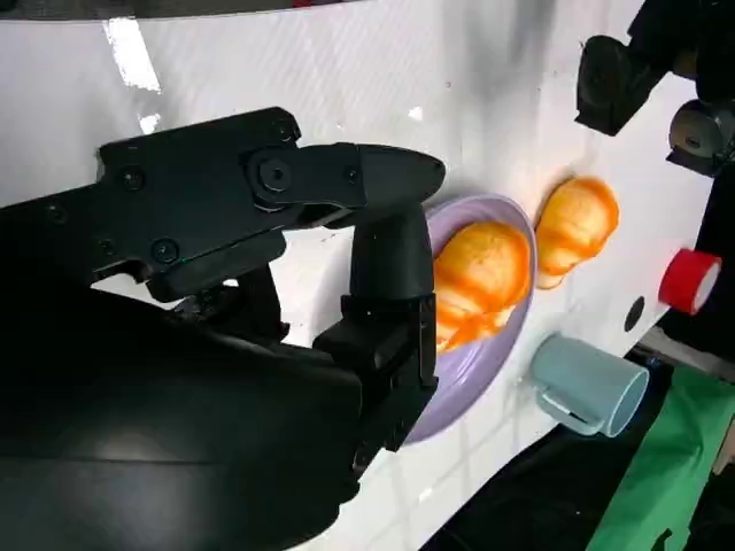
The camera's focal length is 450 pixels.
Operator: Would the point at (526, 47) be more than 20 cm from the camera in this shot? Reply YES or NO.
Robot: YES
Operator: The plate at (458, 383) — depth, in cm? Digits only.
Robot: 38.3
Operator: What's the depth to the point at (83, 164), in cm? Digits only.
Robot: 17.0
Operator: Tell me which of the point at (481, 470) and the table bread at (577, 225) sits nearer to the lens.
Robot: table bread at (577, 225)
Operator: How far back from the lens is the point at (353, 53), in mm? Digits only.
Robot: 224
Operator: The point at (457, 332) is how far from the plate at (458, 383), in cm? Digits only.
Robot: 8.5
